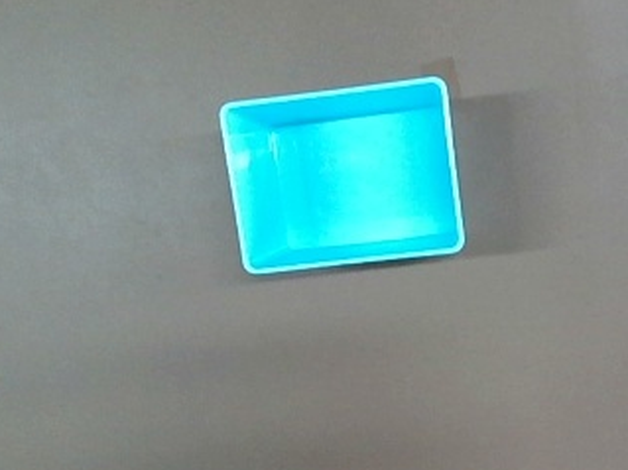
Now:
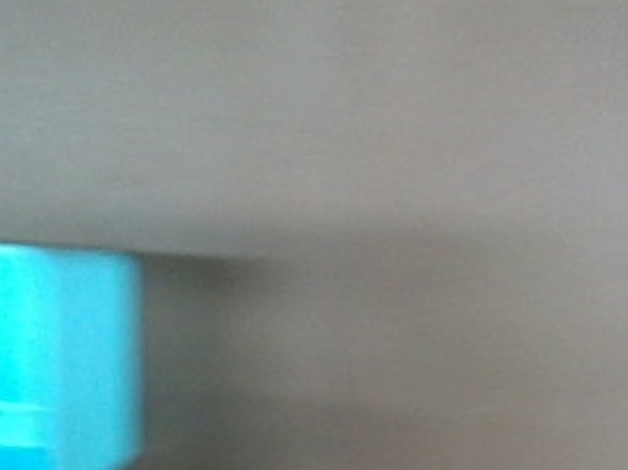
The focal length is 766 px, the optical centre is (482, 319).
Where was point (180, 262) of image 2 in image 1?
[481, 101]
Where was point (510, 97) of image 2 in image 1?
out of view
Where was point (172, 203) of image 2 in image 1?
[471, 66]
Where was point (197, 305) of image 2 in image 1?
[495, 126]
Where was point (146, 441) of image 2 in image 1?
[474, 219]
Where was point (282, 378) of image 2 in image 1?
[553, 161]
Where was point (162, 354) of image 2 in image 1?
[477, 162]
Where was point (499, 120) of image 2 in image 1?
out of view
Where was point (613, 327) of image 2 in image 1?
out of view
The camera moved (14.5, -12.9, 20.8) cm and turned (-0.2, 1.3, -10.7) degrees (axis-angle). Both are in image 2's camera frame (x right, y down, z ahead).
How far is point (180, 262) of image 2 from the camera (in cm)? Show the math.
Match in image 1: (481, 101)
Lens distortion: small
With the camera's turn undone = (481, 101) rotated by (0.2, -1.3, 10.7) degrees = (504, 100)
Parallax in x = 504 - 180 = 324 px
Pixels from centre = 504 - 482 = 22 px
Depth = (focal length * move right - pixels from centre * move ahead) / parallax = (766 * 14.5 - 22 * 20.8) / 324 = (11107 - 457.6) / 324 = 10649.4 / 324 = 32.9 cm
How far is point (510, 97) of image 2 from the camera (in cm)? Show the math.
Match in image 1: out of view, so can't triangulate
Depth by eye: about 30.7 cm
